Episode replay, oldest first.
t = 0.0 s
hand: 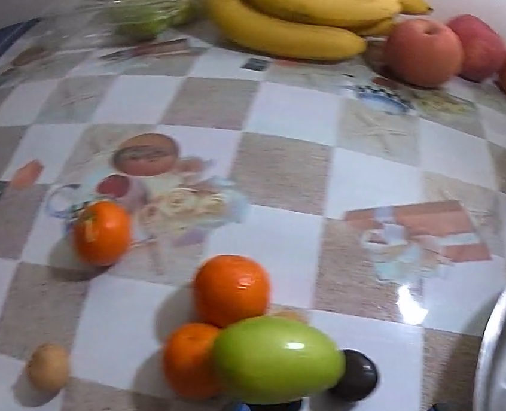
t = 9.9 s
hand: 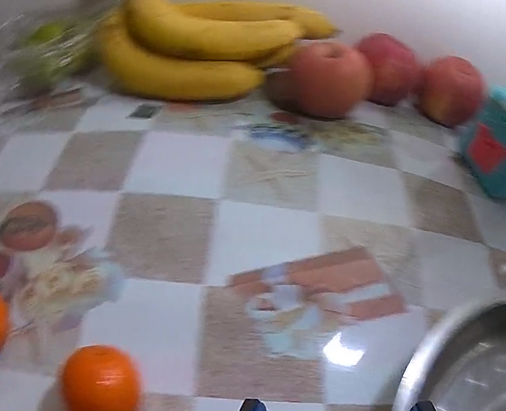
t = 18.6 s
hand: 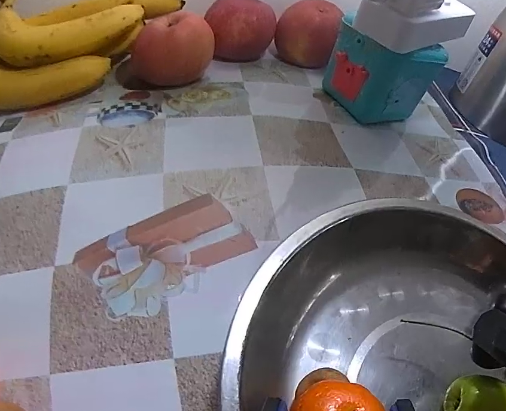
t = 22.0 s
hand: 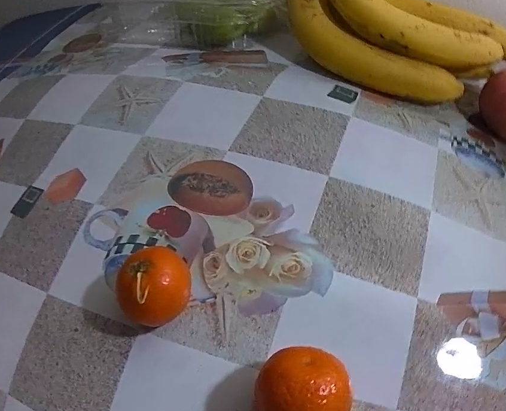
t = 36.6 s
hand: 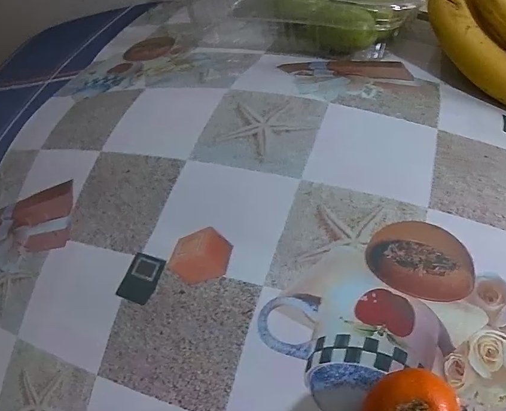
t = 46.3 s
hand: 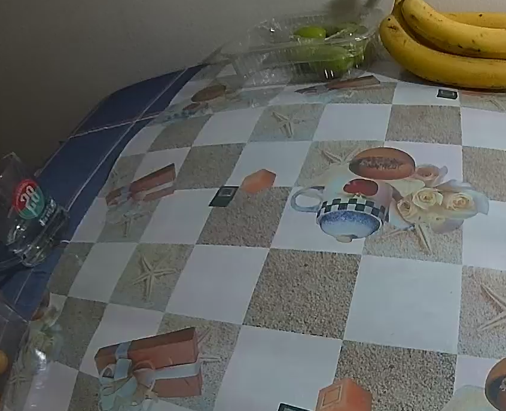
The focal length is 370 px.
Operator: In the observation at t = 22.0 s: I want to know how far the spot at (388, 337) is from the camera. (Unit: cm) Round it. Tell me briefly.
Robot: It's roughly 16cm from the lens.
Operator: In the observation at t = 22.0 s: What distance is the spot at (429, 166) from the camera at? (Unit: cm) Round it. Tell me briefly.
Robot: Close to 23cm.
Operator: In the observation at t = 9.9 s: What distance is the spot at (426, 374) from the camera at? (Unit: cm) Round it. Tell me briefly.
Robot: About 14cm from the camera.
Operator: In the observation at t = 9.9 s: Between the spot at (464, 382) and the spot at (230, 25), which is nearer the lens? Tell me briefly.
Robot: The spot at (464, 382) is in front.
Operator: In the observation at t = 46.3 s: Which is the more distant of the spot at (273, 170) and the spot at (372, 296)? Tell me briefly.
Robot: It's the spot at (273, 170).
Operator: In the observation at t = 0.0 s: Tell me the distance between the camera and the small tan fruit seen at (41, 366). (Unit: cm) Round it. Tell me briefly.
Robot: It's roughly 16cm from the lens.
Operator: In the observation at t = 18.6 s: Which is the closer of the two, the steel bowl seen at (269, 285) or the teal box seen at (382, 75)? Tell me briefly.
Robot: That would be the steel bowl.
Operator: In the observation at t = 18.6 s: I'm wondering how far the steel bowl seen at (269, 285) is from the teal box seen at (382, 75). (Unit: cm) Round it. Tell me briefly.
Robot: They're about 21cm apart.
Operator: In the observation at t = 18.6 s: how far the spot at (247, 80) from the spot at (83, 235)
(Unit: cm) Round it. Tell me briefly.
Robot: They're about 21cm apart.
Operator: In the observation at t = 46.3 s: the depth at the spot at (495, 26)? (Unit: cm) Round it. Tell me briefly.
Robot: Roughly 32cm from the viewpoint.
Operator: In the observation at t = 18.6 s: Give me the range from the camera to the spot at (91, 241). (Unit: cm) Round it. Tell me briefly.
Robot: About 20cm.
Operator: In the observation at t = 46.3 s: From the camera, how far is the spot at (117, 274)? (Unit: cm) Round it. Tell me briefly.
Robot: It's roughly 31cm from the lens.
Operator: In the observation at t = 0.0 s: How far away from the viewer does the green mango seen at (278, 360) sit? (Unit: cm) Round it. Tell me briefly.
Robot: It's 13cm away.
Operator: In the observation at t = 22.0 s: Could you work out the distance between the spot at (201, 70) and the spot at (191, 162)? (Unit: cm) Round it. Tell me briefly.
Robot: My estimate is 11cm.
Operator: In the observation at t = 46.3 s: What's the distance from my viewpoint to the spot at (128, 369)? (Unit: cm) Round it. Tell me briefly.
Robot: 23cm from the camera.
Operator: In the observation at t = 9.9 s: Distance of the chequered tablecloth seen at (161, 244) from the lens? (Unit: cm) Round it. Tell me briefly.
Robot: Somewhere near 21cm.
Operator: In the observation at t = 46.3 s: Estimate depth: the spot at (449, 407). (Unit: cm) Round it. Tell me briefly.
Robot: 15cm or so.
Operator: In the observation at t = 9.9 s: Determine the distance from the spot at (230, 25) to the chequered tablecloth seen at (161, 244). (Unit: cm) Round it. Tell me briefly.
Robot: That's roughly 19cm.
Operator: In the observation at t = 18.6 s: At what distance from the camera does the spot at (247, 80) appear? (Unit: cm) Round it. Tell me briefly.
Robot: 33cm.
